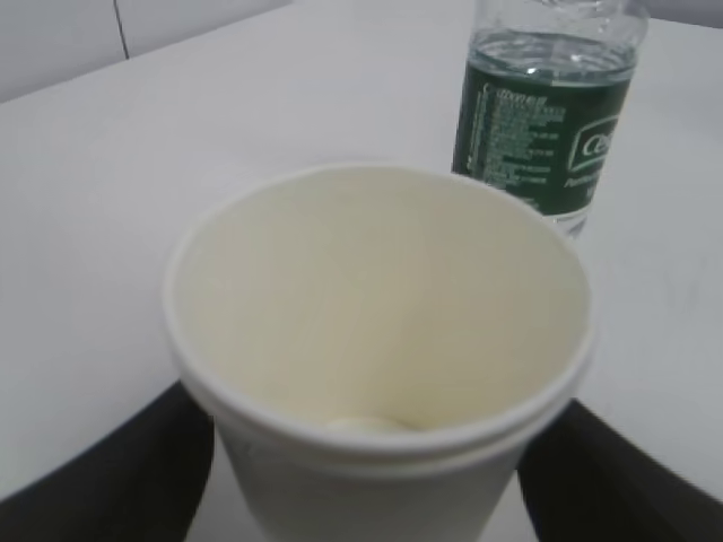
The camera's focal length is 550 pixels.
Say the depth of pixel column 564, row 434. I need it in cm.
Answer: 9.7 cm.
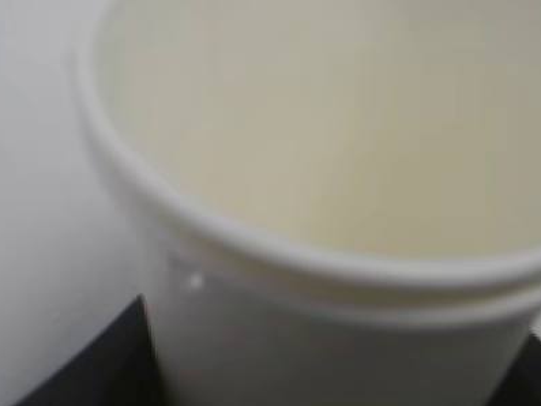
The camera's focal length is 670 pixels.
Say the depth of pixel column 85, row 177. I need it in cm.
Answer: 17.3 cm.
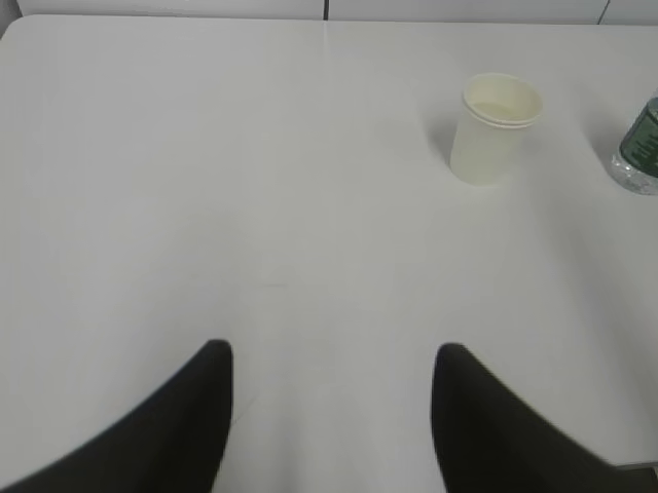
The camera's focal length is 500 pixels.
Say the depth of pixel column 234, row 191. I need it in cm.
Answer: 45.0 cm.
